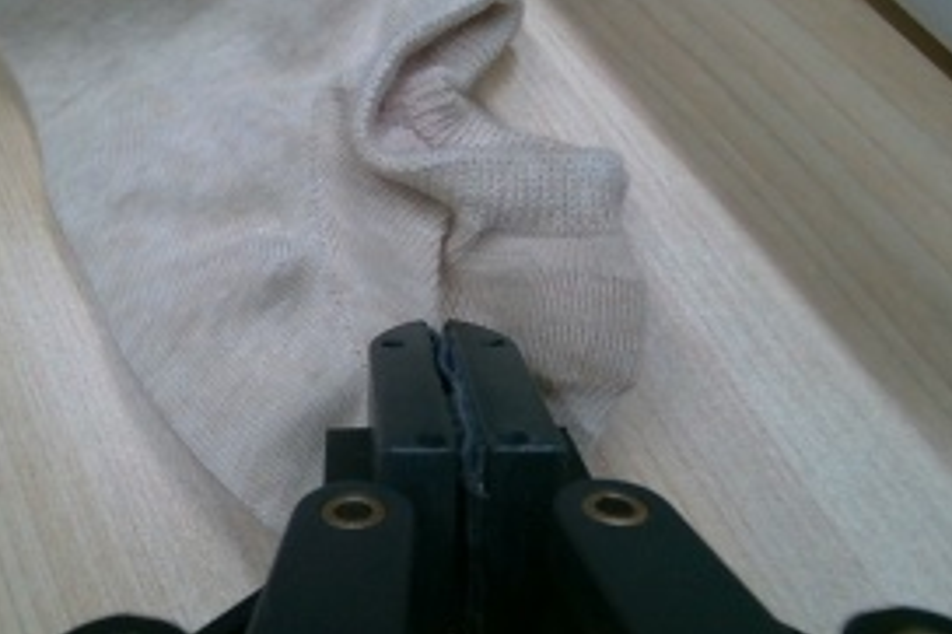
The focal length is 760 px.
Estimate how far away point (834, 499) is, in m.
0.11
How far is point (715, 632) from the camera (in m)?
0.05
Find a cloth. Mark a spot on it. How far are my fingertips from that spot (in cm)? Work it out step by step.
Where the fingertips would meet: pixel (430, 376), depth: about 11.2 cm
Cloth: pixel (302, 201), depth: about 11.8 cm
Forward = object depth - fingertip depth = 11.8 - 11.2 = 0.6 cm
Right of the fingertips: about -1.9 cm
Down from the fingertips: about -2.7 cm
Total distance = sqrt(forward^2 + right^2 + down^2) = sqrt(0.6^2 + (-1.9)^2 + (-2.7)^2) = 3.4 cm
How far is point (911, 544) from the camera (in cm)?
10.5
